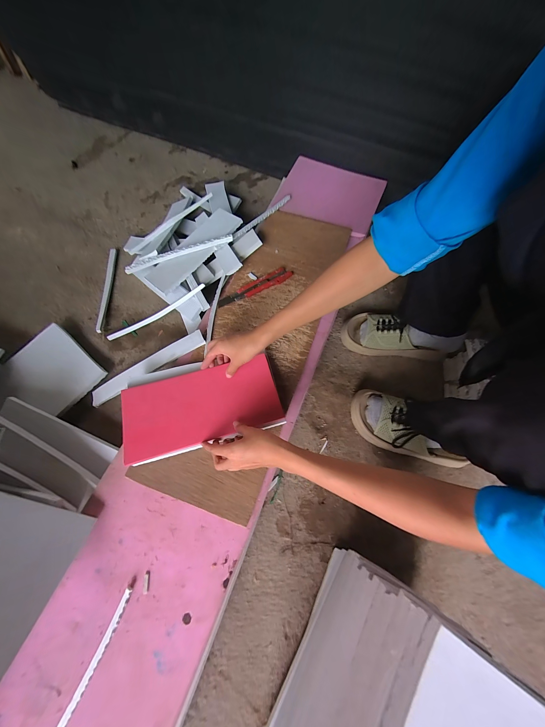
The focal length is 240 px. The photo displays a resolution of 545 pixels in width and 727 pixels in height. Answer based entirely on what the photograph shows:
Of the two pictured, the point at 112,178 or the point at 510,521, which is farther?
the point at 112,178

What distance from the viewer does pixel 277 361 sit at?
1.612 feet

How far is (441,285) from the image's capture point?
0.418 m

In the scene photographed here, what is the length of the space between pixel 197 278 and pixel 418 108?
0.663 meters

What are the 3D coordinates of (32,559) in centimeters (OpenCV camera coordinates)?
(-34.0, 27.8, 33.6)

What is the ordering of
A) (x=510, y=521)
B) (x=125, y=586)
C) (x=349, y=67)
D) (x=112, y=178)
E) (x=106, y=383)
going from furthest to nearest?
(x=112, y=178), (x=349, y=67), (x=106, y=383), (x=125, y=586), (x=510, y=521)

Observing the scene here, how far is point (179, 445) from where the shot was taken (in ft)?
1.307

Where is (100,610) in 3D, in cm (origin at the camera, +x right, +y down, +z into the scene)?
(-25.6, 36.8, 35.3)

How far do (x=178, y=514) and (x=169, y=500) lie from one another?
27 millimetres

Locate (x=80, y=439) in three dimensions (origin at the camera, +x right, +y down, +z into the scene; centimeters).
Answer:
(-37.4, 14.8, 46.0)

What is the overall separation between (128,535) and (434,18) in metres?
1.077

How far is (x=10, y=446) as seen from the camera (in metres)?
0.428

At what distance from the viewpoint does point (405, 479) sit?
27.2 centimetres

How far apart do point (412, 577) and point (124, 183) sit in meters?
1.269

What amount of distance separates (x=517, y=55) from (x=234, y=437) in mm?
932

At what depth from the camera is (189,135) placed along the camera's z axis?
0.811m

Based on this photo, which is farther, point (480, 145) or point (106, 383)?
point (106, 383)

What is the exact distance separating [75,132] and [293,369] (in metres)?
1.122

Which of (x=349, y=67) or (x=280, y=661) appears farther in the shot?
(x=349, y=67)

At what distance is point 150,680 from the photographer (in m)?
0.326

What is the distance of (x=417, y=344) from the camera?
51.5 cm

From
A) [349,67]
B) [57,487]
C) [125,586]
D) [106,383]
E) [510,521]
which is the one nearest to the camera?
[510,521]

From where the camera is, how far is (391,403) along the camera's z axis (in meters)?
0.469
